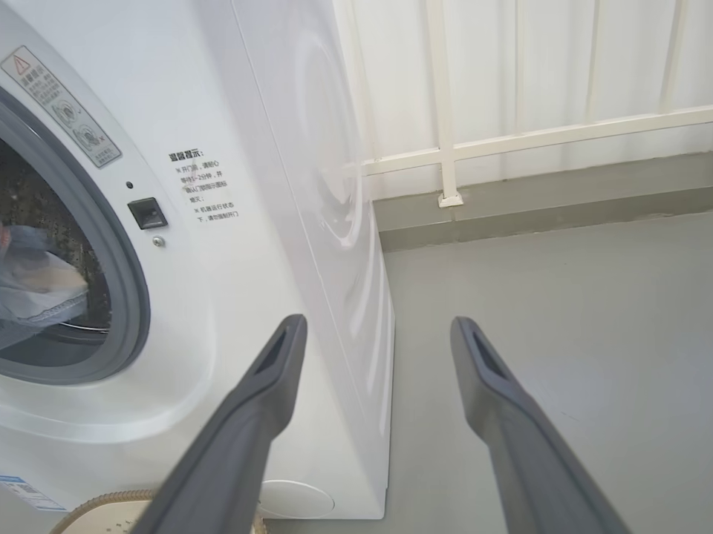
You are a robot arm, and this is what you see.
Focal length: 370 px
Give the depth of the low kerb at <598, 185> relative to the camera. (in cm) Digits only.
98.8
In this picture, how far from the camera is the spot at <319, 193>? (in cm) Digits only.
33.3
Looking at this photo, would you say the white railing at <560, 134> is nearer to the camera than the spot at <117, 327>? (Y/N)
N
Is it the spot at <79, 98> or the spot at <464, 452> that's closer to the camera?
spot at <79, 98>
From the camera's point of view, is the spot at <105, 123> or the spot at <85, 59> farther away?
spot at <105, 123>
